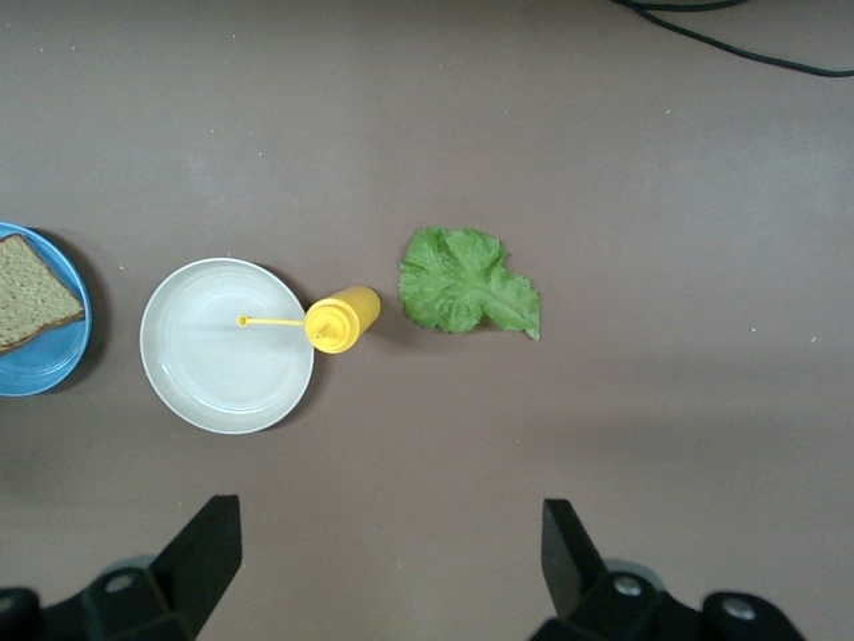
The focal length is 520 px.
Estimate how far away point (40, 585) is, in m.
0.653
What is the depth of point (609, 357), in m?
0.570
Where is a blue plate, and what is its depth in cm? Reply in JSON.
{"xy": [36, 366], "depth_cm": 59.4}
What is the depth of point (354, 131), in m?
0.550
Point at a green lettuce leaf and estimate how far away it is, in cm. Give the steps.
Location: (455, 279)
Endpoints: (401, 276), (531, 285)
Apparent size = √((531 - 401)² + (285 - 276)²) = 130 px
Physical size ≈ 14.1 cm
Distance = focal length × physical size / apparent size = 520 × 14.1 / 130 = 56.4 cm
